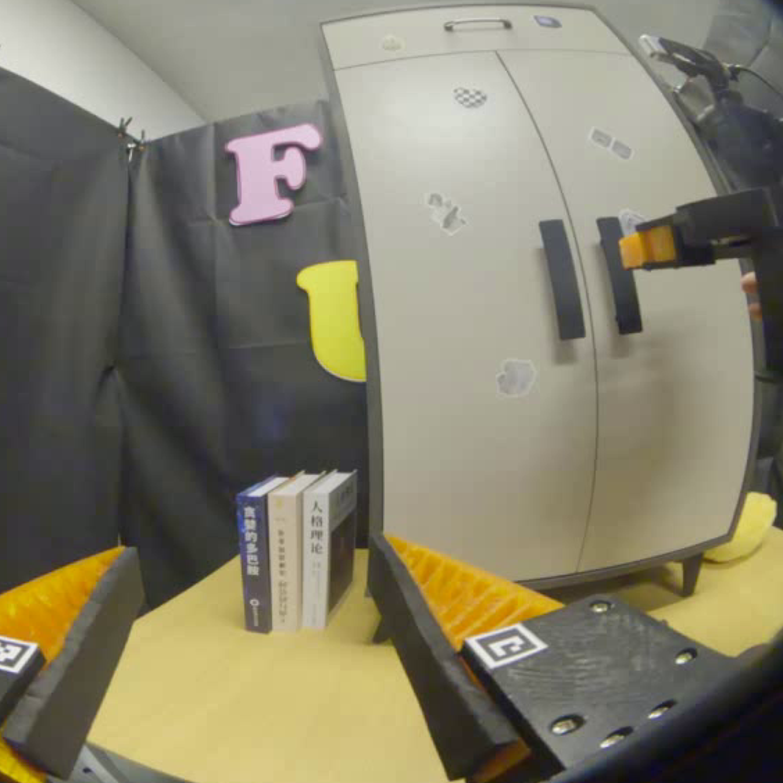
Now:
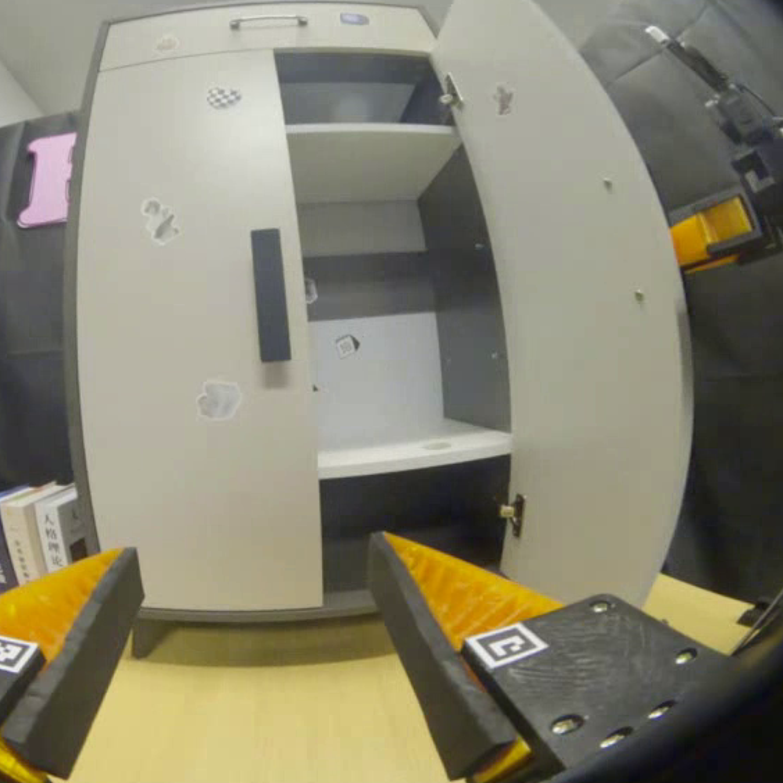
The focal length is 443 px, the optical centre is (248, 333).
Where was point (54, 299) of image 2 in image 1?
[280, 294]
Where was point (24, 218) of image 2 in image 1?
[235, 216]
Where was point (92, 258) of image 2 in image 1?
[380, 249]
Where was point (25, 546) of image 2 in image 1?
[289, 535]
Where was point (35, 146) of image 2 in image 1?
[233, 147]
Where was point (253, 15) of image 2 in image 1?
[461, 18]
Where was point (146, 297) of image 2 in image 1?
[444, 284]
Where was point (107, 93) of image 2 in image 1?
[351, 92]
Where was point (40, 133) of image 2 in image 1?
[235, 135]
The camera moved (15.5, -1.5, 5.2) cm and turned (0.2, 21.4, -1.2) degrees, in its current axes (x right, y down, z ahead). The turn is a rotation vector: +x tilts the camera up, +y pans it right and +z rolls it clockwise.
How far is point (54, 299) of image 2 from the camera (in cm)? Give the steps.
Match in image 1: (280, 294)
Lens distortion: too large to triangulate
Depth by eye ≈ 106.0 cm
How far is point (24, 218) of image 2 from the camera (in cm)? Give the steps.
Match in image 1: (235, 216)
Lens distortion: too large to triangulate
Depth by eye ≈ 110.5 cm
